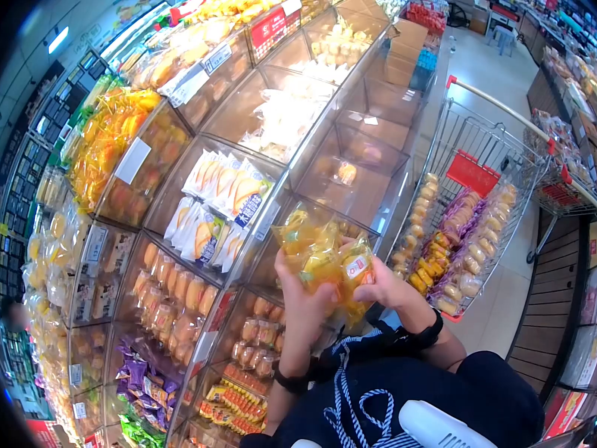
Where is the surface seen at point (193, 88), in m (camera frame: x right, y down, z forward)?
(-0.254, -0.319, 0.435)

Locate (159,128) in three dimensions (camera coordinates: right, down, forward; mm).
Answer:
(-357, -241, 469)

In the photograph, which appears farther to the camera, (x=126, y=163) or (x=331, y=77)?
(x=331, y=77)

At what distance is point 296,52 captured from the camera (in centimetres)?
76.3

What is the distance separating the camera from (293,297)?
289 mm

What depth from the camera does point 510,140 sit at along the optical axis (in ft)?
1.750

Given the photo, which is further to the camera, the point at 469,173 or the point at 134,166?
the point at 469,173

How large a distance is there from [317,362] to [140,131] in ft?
1.897

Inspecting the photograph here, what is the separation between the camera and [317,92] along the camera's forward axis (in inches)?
31.40

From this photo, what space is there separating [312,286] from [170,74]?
0.618 meters

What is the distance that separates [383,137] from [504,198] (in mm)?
590

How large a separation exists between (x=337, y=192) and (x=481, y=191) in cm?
65.1

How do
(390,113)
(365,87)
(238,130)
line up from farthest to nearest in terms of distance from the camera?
(390,113) → (365,87) → (238,130)

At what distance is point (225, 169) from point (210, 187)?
6.2 centimetres

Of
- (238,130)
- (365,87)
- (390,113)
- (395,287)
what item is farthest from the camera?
(390,113)

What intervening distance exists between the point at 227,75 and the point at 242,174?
322 mm

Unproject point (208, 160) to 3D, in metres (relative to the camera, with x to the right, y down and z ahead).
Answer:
(-0.255, -0.179, 0.596)

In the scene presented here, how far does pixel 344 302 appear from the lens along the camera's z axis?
0.898ft

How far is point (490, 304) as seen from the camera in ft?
3.479

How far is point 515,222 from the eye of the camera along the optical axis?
1.875 ft

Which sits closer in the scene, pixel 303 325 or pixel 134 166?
pixel 303 325

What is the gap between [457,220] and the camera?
0.752 metres

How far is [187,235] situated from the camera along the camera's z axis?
20.77 inches
